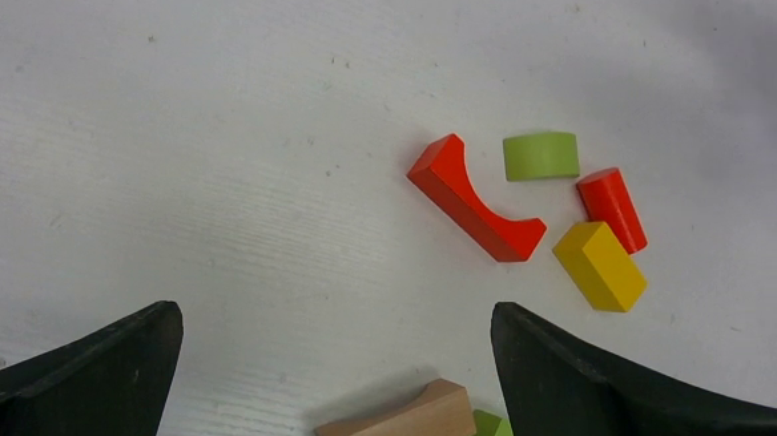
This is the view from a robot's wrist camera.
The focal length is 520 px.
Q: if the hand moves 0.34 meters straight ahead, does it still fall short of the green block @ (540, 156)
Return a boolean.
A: False
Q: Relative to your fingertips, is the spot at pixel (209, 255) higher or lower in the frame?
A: Higher
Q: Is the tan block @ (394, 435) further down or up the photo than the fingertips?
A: Down
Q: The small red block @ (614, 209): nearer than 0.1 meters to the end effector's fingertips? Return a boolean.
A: False
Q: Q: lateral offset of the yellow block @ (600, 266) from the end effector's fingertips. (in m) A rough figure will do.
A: 0.15 meters right
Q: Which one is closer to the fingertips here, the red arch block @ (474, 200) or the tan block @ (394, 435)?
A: The tan block
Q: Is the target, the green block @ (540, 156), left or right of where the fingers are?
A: Right
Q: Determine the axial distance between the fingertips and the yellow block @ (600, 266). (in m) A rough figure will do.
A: 0.11 meters
